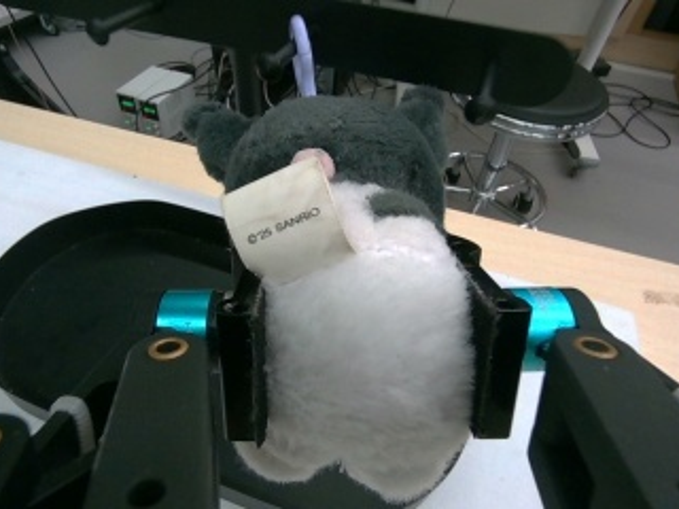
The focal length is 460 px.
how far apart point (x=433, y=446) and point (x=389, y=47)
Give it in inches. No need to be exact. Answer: 5
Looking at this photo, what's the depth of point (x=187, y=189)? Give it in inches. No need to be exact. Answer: 15
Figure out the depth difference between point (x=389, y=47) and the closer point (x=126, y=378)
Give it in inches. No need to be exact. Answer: 4
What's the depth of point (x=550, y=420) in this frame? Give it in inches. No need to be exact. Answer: 3
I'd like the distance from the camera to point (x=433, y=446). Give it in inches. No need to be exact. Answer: 3
